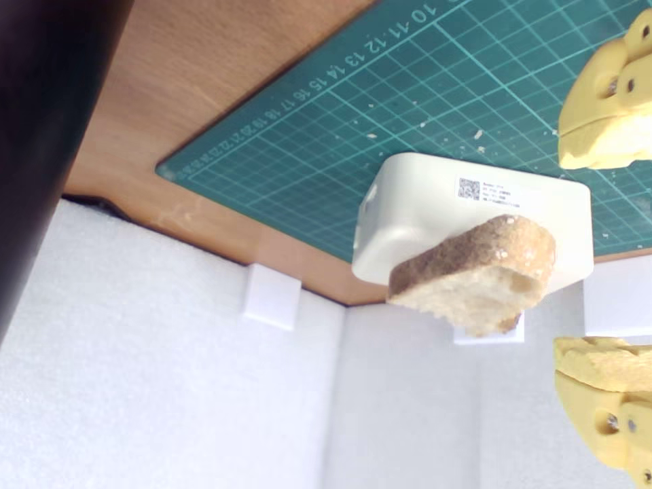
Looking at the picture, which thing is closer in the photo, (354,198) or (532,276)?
(532,276)

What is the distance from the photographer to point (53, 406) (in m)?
0.464

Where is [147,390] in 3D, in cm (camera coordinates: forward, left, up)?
(52.6, 19.1, -15.6)

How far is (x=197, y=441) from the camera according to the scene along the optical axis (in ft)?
1.823

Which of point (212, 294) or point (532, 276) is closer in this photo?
point (532, 276)

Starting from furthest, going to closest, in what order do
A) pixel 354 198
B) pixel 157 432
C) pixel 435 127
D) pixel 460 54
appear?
pixel 157 432 → pixel 354 198 → pixel 435 127 → pixel 460 54

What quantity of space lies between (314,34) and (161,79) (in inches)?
4.34

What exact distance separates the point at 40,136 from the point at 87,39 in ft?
0.123

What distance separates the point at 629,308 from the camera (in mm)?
451

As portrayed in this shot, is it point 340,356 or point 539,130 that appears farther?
point 340,356

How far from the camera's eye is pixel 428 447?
564mm

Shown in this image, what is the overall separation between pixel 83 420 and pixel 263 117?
35.3cm

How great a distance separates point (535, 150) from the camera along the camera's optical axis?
33.2 cm

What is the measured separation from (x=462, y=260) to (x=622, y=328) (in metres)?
0.232

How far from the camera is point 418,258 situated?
34.9cm

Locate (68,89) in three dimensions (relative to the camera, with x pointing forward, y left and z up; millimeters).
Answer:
(147, 76, 46)

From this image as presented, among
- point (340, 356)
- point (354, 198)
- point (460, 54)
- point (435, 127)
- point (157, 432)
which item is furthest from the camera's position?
point (340, 356)

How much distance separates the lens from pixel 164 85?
0.324 meters

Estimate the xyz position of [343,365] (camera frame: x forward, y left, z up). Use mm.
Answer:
(714, -26, -172)

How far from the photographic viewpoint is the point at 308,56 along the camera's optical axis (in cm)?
27.9

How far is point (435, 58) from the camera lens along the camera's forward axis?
10.63 inches

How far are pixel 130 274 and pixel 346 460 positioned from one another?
359 mm

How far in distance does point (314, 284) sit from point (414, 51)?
0.457m
